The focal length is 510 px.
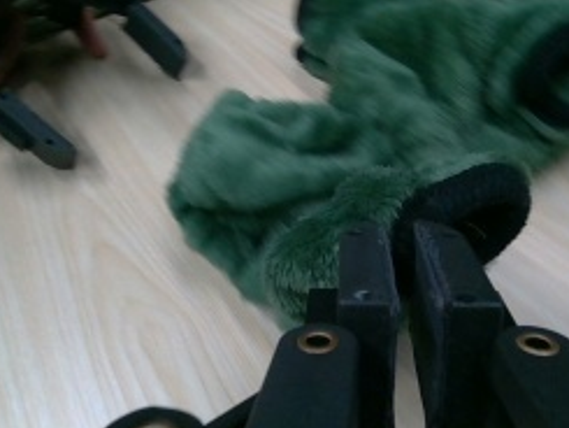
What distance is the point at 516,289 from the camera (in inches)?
7.08

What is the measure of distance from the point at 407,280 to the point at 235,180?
0.10m

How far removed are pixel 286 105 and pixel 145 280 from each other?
91 mm

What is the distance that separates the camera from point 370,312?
0.07 m

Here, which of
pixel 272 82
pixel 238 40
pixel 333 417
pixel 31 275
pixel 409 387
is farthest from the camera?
pixel 238 40

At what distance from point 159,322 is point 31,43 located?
251 millimetres

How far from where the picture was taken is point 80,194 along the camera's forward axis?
0.26 metres

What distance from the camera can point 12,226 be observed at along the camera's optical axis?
0.25 meters

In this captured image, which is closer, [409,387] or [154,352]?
[409,387]

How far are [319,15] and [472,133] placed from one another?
10.2 centimetres

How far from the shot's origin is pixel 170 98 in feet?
0.97

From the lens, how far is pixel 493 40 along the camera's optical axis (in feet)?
0.60

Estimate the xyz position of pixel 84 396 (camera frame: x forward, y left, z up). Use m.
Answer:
(0.186, 0.069, -0.064)

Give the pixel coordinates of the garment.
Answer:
(461,191)

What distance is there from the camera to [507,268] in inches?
7.33

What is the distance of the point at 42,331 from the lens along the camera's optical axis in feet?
0.68

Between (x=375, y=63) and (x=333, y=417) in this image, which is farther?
(x=375, y=63)

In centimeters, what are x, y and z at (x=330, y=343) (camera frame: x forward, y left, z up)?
(6.9, -0.7, -1.8)
